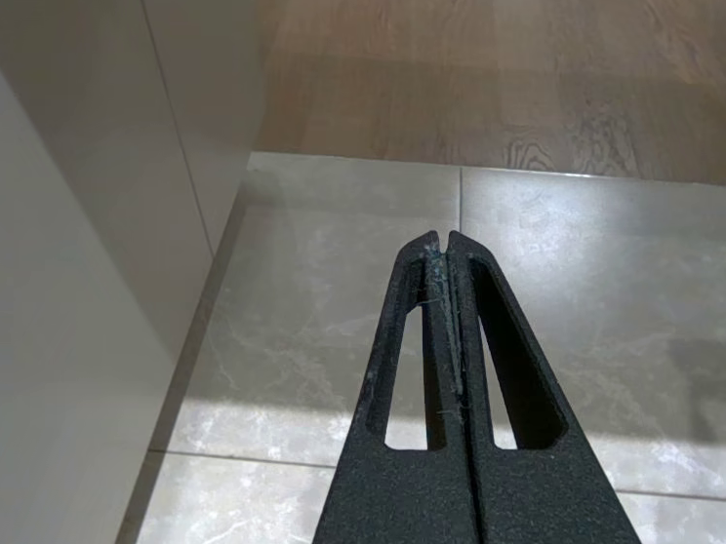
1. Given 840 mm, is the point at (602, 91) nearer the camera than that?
No
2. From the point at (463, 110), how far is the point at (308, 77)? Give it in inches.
13.7 in
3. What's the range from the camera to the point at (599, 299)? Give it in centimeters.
98.9 cm
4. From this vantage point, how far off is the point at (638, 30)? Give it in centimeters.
155.2 cm
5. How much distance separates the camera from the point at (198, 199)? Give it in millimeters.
828 mm
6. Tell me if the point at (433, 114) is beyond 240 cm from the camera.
No
